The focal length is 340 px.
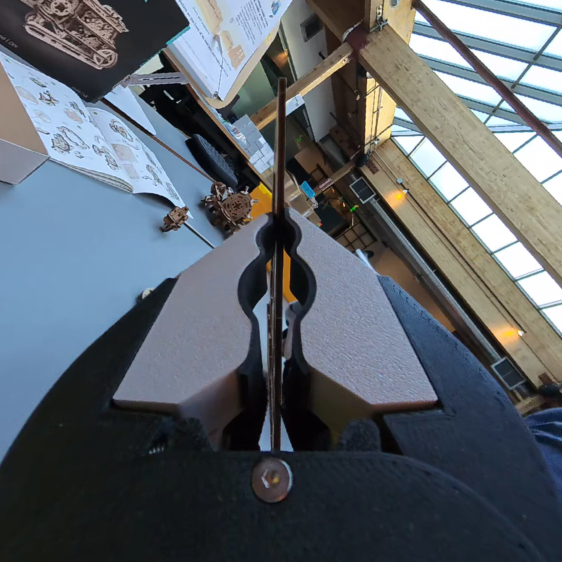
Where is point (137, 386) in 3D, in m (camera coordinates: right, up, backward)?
(-0.029, -0.020, -0.070)

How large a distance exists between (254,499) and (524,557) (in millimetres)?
35

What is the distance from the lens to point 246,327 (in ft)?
0.269

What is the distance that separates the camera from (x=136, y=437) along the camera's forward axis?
2.48 inches

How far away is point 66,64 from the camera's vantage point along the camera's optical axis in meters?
0.362

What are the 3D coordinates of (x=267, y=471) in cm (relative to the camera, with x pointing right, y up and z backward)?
(-0.2, -2.9, -5.6)

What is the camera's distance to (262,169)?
3.779 metres

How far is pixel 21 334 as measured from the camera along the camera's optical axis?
174mm

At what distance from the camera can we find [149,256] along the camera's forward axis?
334 millimetres

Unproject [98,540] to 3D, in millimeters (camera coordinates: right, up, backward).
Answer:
(-24, -33, -49)

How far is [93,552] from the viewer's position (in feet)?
0.157

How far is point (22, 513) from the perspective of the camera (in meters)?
0.055

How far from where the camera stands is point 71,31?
33.3 cm
